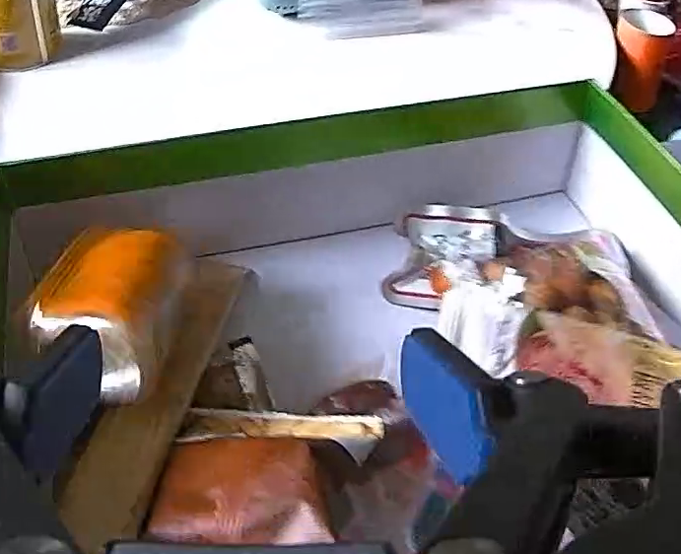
how far is it the green-rimmed white box at (288, 131) to the brown packet at (238, 486) -> 153 mm
From where this photo was taken, how far away is the green-rimmed white box at (288, 131)? -> 303 mm
The yellow can at (12, 3) vs the brown packet at (238, 486), which is nearer the lens? -> the brown packet
How much distance separates the camera from the orange packet at (110, 289)? -> 233 mm
How far is the round white table at (248, 72) from me, looking through this camera? -> 644 mm
